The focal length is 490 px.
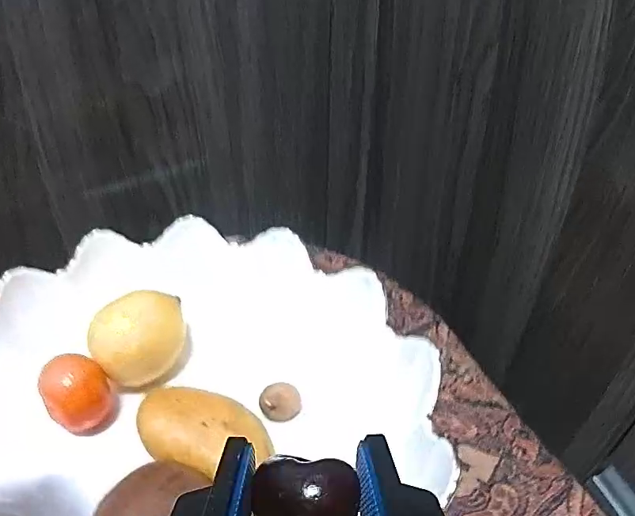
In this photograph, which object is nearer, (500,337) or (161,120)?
(500,337)

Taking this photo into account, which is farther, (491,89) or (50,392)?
(491,89)

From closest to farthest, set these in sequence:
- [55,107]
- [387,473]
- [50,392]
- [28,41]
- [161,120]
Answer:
[387,473]
[50,392]
[28,41]
[55,107]
[161,120]

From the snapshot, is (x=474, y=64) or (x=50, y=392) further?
(x=474, y=64)

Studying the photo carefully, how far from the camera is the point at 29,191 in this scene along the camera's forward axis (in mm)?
398

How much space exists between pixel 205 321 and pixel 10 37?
0.29 metres

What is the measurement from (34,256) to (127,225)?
0.338 ft

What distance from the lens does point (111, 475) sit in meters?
0.23

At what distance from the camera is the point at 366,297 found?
0.871ft

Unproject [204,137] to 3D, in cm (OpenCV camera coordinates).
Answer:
(-10.6, -11.7, 45.0)

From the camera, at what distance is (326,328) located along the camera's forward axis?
27.5cm

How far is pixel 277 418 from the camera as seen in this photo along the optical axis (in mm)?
257

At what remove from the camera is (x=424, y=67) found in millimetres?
395

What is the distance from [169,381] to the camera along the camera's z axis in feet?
0.92

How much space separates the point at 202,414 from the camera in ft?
0.74

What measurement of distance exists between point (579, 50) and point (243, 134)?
1.044 ft

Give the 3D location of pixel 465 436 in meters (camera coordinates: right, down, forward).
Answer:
(0.085, 0.099, 0.255)

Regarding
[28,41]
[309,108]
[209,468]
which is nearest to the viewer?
[209,468]

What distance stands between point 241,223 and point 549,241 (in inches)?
12.71

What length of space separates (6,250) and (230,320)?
0.29m

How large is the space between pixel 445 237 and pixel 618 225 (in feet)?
0.62

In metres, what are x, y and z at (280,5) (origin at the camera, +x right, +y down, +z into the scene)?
(-0.032, -0.233, 0.406)

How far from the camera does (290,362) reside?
10.99 inches
